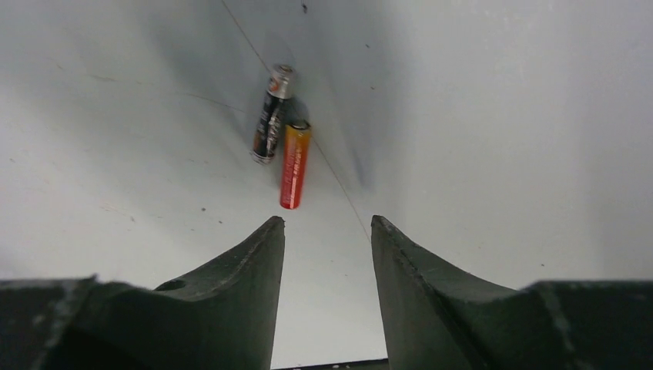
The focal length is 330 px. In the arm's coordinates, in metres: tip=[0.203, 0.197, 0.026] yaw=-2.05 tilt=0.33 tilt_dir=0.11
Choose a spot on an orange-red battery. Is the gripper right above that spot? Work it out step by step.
Orange-red battery: at (298, 129)
Spot straight below the gripper: (334, 203)
Error right in the picture ≈ -0.014 m
Error up in the picture ≈ 0.041 m
Picture right, in the arm's axes = (cos(yaw), sin(yaw)) = (cos(-2.05), sin(-2.05)) = (-0.461, -0.887)
Picture up, in the arm's axes = (-sin(yaw), cos(yaw)) = (0.887, -0.461)
Move = error right × picture right + error up × picture up = -0.014 × (-0.461, -0.887) + 0.041 × (0.887, -0.461) = (0.043, -0.006) m
Target = tip + move = (0.203, 0.197) + (0.043, -0.006) = (0.246, 0.191) m
Distance to move = √(0.043² + (-0.006)²) = 0.043 m
Lined up (within 0.02 m)? 0.043 ≥ 0.02, so no
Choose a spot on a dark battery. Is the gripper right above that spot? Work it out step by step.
Dark battery: at (279, 86)
Spot straight below the gripper: (334, 203)
Error right in the picture ≈ -0.019 m
Error up in the picture ≈ 0.060 m
Picture right, in the arm's axes = (cos(yaw), sin(yaw)) = (cos(-2.05), sin(-2.05)) = (-0.461, -0.887)
Picture up, in the arm's axes = (-sin(yaw), cos(yaw)) = (0.887, -0.461)
Move = error right × picture right + error up × picture up = -0.019 × (-0.461, -0.887) + 0.060 × (0.887, -0.461) = (0.062, -0.011) m
Target = tip + move = (0.203, 0.197) + (0.062, -0.011) = (0.265, 0.186) m
Distance to move = √(0.062² + (-0.011)²) = 0.063 m
Lined up (within 0.02 m)? 0.063 ≥ 0.02, so no
